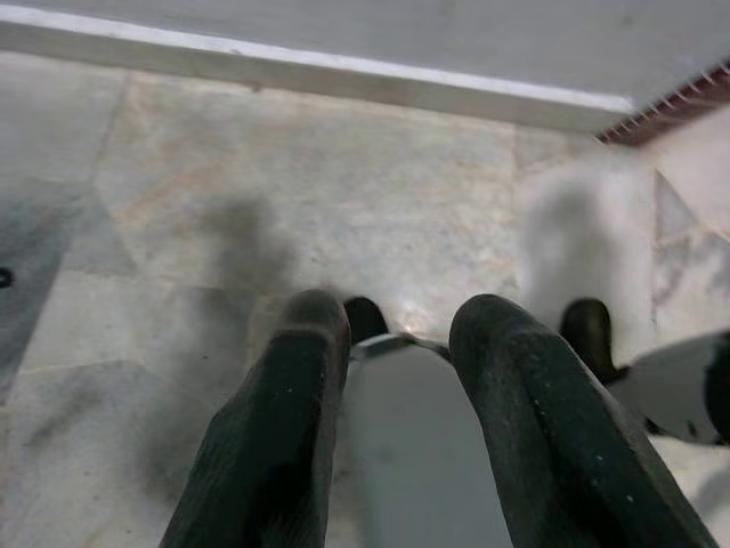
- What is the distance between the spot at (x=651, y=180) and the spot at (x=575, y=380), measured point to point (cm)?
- Estimated: 73.2cm.
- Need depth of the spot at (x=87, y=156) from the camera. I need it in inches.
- It's roughly 24.6in from the lens.
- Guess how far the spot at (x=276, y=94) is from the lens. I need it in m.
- Somewhere near 0.639m.
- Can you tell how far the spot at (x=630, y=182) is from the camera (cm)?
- It's 66.8cm away.
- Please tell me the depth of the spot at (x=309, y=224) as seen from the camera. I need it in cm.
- Around 64.0cm.
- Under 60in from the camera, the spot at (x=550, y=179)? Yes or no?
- Yes.
